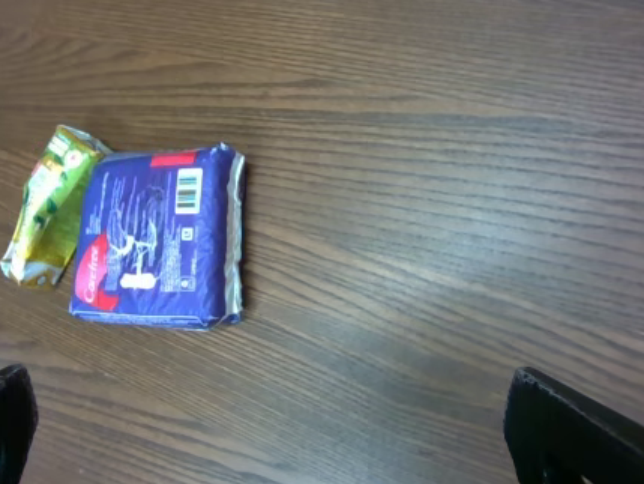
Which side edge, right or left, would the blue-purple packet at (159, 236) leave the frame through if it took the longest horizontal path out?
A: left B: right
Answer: B
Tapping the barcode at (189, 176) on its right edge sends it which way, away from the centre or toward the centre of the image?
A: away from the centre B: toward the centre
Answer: A
